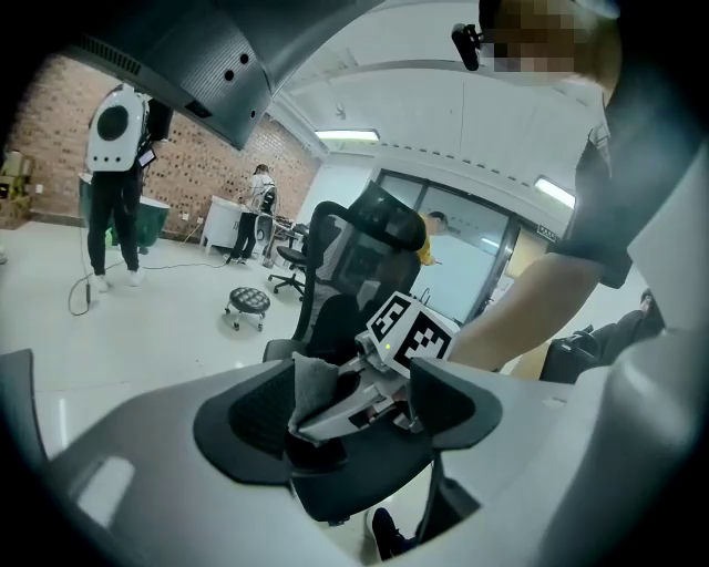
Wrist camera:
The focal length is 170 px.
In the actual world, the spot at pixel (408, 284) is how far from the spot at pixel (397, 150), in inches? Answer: Roughly 125.0 inches
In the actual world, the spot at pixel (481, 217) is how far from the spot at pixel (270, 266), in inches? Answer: Roughly 153.1 inches
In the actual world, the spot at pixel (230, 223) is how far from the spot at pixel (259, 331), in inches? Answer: Roughly 78.3 inches
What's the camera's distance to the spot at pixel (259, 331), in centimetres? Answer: Roughly 131.2 centimetres
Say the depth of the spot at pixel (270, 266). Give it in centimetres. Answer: Roughly 287.4 centimetres
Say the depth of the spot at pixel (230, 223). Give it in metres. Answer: Roughly 2.228 metres
